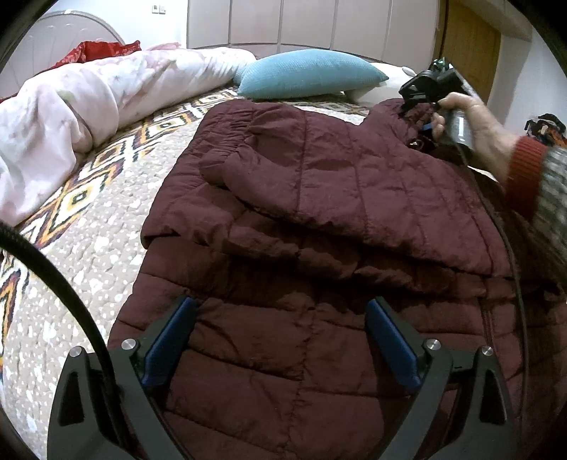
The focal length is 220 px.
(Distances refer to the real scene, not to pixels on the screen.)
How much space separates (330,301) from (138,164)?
28.9 centimetres

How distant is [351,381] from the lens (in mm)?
82

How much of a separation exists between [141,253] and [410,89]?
15.90 inches

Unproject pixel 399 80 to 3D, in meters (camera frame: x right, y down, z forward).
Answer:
(0.355, -0.473, 0.465)

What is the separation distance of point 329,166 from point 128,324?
0.154m

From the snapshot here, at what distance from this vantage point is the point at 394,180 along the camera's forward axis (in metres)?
0.147

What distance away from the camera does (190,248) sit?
0.371 ft

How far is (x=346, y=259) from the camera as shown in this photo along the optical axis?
0.377 feet

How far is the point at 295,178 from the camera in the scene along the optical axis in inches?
5.01

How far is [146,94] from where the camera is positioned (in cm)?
34.9

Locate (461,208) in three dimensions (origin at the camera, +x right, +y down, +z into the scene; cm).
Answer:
(15.5, -2.4, 14.0)

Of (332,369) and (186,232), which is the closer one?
(332,369)

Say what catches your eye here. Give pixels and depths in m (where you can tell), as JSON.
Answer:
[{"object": "blue pillow", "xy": [308, 73], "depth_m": 0.443}, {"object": "big dark red jacket", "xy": [319, 212], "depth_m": 0.117}, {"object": "bed", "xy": [89, 255]}]

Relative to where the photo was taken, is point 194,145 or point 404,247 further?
point 194,145

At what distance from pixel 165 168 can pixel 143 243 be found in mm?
152

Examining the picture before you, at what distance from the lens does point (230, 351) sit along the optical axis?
0.284 feet

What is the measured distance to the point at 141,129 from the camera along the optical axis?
0.360 m

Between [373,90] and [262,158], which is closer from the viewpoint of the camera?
[262,158]
